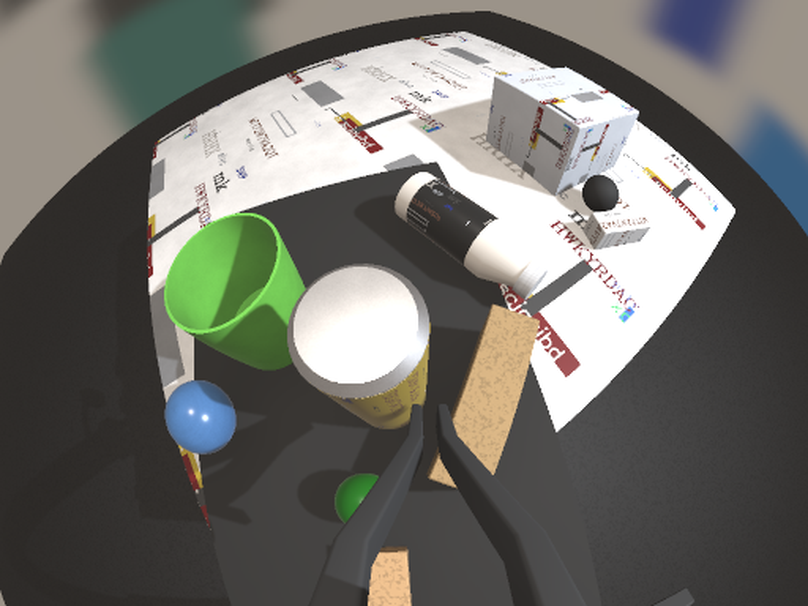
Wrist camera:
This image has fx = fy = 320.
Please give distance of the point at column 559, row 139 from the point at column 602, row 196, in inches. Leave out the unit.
2.9

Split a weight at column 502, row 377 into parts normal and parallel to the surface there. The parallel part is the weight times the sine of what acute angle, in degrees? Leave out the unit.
0

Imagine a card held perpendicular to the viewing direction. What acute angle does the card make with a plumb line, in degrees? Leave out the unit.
63

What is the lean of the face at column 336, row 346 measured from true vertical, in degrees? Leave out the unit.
90

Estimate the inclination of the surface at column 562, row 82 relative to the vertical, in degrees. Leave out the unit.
90

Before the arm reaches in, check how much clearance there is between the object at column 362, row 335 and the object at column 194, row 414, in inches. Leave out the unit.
3.5

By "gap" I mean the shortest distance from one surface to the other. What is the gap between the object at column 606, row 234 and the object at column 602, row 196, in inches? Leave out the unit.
0.3

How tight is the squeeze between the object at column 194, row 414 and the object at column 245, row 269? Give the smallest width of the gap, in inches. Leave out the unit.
1.0

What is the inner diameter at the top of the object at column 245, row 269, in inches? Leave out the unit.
3.4

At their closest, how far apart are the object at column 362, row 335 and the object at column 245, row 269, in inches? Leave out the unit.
1.7

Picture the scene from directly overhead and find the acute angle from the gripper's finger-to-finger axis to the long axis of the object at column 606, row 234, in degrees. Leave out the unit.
13

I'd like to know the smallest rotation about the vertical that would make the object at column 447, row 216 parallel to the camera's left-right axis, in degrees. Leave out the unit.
47

